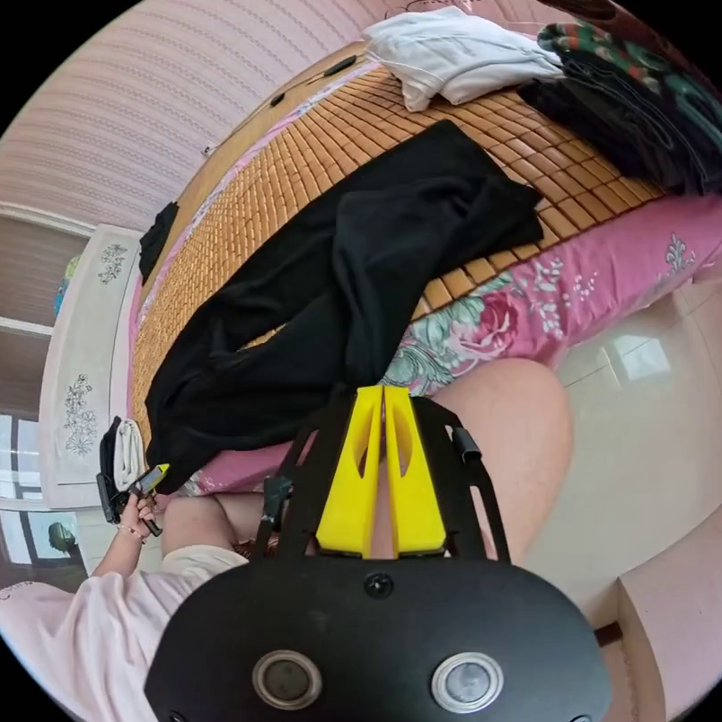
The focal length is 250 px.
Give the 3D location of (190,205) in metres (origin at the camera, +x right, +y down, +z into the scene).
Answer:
(-0.844, -0.782, 0.965)

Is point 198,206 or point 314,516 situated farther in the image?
point 198,206

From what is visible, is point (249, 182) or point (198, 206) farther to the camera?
point (198, 206)

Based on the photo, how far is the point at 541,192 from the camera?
18.0 centimetres

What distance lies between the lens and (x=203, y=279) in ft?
1.844

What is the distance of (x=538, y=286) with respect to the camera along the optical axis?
18.1cm

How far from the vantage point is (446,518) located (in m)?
0.057

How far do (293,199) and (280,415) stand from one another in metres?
0.368

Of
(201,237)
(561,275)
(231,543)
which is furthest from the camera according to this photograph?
(201,237)

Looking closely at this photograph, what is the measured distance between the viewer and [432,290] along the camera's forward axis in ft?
0.744

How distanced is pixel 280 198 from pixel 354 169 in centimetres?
17.7

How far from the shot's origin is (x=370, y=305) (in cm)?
24.4

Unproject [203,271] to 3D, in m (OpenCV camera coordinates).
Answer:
(-0.414, -0.241, 0.577)

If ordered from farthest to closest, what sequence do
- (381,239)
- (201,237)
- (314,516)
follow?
(201,237) → (381,239) → (314,516)

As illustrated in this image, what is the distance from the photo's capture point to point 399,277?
0.236 meters

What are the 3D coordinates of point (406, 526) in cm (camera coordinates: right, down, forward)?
(1.1, 4.3, 5.6)

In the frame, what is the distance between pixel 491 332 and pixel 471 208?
121 millimetres

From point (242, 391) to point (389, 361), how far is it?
0.751 feet

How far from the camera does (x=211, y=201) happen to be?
2.426 feet

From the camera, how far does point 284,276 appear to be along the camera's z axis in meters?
0.350

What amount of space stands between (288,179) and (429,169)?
1.068 ft

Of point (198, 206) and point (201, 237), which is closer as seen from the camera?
point (201, 237)

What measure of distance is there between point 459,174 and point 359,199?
121 mm
